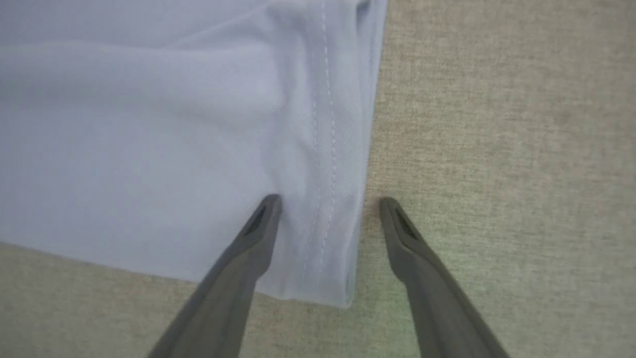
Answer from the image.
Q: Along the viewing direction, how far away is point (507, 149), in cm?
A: 9 cm
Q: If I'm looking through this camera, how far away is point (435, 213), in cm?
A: 9 cm
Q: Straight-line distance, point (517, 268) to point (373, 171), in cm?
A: 6 cm
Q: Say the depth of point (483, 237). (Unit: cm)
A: 9 cm
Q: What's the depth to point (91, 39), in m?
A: 0.11 m
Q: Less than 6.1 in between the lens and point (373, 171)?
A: yes
